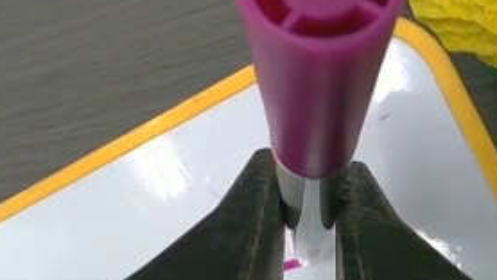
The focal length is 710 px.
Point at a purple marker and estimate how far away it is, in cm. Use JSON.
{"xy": [318, 47], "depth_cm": 5.9}
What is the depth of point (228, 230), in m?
0.099
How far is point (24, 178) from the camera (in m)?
0.517
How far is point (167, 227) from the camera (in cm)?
22.4
